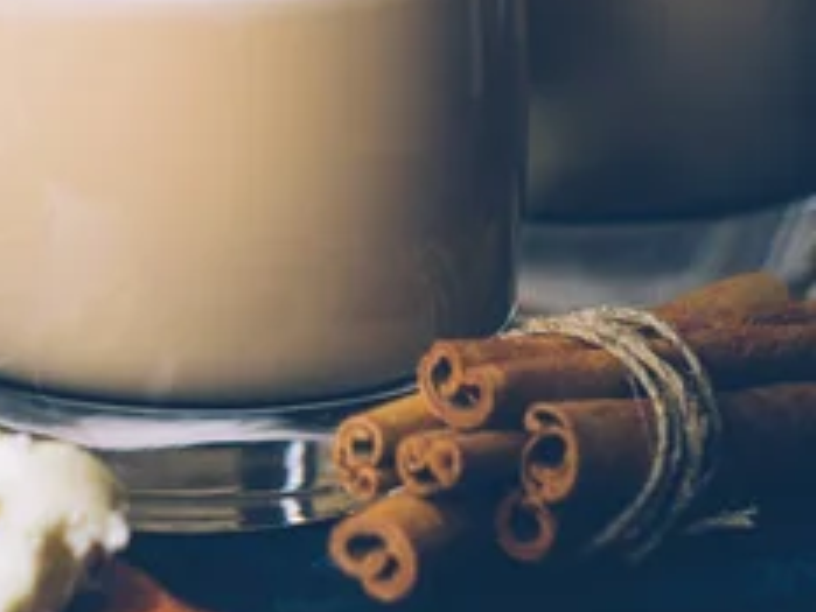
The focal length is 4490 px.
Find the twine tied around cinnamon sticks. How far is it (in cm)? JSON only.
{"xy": [670, 421], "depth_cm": 52.9}
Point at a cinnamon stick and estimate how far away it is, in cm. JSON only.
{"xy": [558, 358], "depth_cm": 53.5}
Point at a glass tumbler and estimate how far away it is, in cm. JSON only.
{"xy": [173, 96], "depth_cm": 52.5}
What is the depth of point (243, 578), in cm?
53.0
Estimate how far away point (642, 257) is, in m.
0.60
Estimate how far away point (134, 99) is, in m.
0.53
